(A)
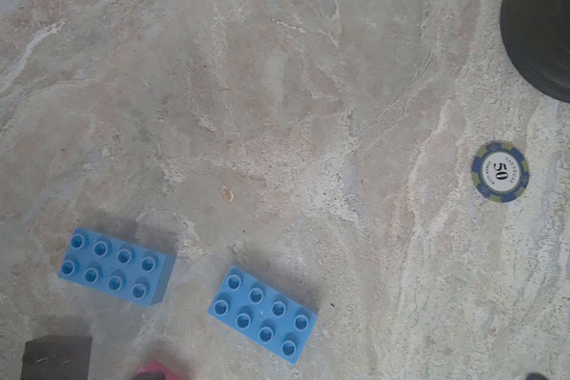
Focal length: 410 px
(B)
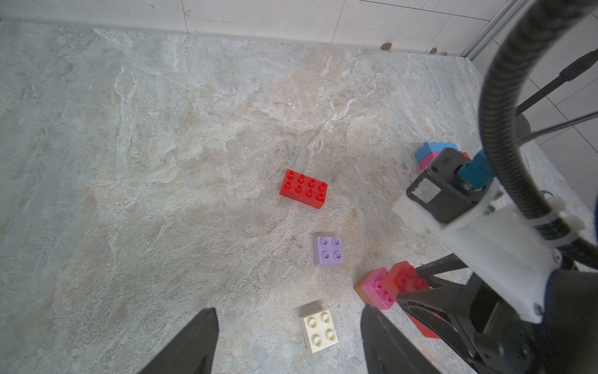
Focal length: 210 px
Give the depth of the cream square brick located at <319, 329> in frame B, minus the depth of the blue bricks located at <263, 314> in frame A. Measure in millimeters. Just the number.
-38

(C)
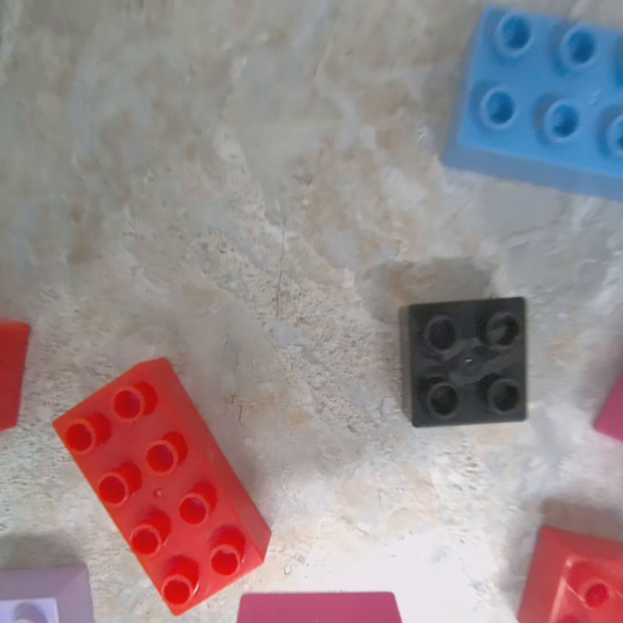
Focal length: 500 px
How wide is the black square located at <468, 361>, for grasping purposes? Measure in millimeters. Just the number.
31

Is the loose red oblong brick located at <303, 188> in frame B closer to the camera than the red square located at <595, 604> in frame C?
Nope

